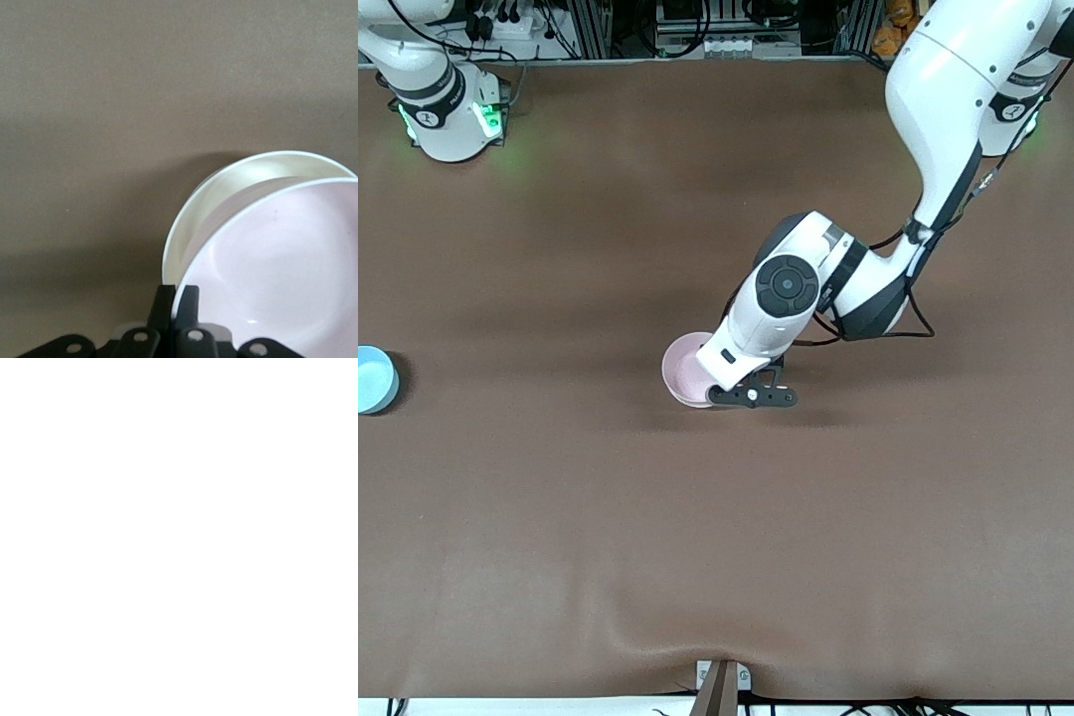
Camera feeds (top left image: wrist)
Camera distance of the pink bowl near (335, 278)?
around 21 centimeters
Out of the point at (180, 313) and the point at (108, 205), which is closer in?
the point at (180, 313)
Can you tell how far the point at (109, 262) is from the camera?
around 22 centimeters
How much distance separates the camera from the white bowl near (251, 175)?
around 21 centimeters
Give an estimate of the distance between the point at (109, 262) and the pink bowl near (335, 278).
around 13 centimeters
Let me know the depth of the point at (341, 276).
around 21 centimeters
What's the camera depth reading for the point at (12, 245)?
around 22 centimeters
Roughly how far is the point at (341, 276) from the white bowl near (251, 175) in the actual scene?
around 8 centimeters
